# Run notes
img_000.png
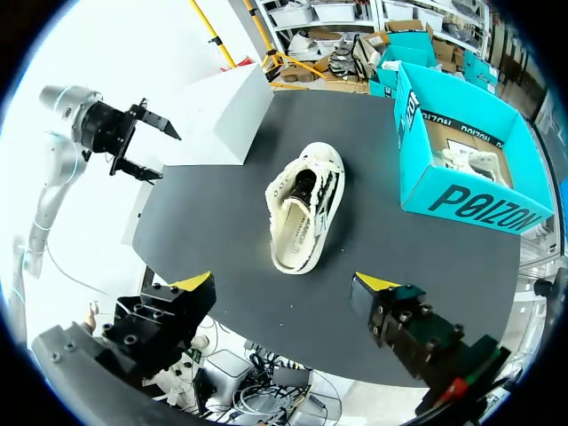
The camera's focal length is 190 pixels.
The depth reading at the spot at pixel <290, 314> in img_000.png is 30.6 centimetres.
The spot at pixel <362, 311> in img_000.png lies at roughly 9.1 centimetres from the camera.
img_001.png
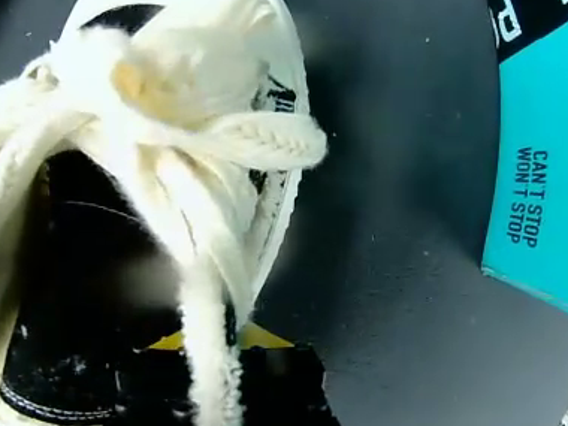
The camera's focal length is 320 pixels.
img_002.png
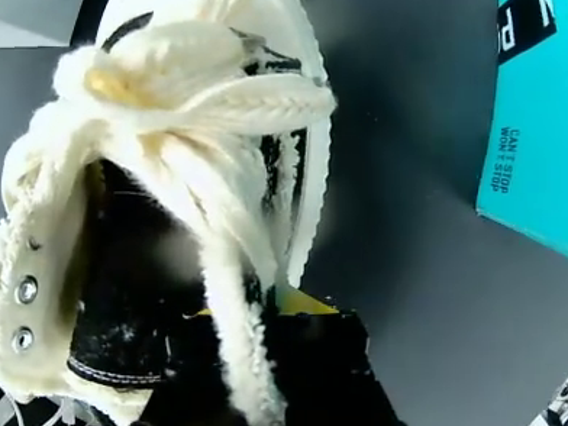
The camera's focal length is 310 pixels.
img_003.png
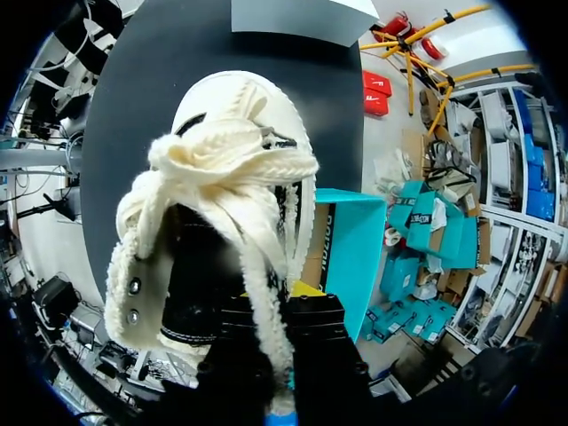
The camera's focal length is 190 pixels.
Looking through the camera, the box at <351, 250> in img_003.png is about 29.3 centimetres away.
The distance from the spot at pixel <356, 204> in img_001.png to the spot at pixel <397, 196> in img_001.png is 2.1 centimetres.
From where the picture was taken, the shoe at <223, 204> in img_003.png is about 6.7 centimetres away.
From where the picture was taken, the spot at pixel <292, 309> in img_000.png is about 30.8 centimetres away.
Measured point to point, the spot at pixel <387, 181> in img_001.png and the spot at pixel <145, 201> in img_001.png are 11.2 centimetres apart.
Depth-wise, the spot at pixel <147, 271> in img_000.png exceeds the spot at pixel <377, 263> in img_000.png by 108.3 centimetres.
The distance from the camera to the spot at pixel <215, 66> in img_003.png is 27.4 centimetres.
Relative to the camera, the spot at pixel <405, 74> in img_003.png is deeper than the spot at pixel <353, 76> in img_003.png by 80.2 centimetres.
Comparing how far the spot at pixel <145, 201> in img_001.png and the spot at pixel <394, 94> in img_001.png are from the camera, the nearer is the spot at pixel <145, 201> in img_001.png.
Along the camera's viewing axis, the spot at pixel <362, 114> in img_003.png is 35.6 centimetres out.
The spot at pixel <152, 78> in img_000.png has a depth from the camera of 93.0 centimetres.
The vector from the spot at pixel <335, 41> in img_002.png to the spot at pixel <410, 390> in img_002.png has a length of 34.0 centimetres.
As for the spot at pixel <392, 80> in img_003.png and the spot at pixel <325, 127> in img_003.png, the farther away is the spot at pixel <392, 80> in img_003.png.
